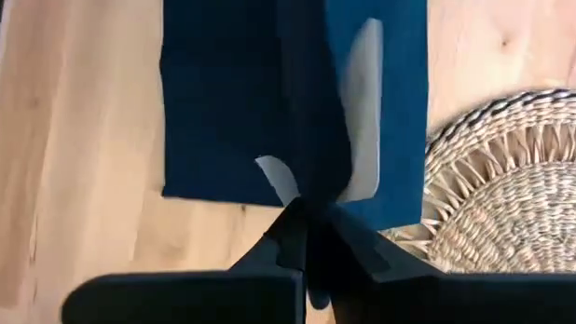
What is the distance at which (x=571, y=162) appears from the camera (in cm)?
26.8

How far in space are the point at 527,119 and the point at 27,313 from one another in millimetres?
473

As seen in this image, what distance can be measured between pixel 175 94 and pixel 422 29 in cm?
21.9

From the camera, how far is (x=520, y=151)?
0.871 ft

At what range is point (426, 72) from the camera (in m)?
0.261

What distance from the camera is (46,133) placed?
0.259 meters

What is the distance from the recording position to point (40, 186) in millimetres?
260

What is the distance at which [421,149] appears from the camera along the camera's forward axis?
0.261 metres

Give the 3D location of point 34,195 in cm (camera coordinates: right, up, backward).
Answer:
(-22.0, -2.9, -26.0)

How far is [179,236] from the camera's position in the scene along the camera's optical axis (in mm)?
266

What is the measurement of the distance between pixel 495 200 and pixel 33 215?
40.6cm

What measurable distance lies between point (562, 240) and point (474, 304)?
331 mm

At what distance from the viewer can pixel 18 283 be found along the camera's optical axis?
0.860ft

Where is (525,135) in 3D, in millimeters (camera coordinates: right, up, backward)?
(213, 24, -266)

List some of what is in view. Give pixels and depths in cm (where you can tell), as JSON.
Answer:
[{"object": "cloth", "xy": [234, 95], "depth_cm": 25.3}, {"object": "mat", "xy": [514, 179], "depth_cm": 26.5}, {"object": "white tag", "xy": [366, 103]}]
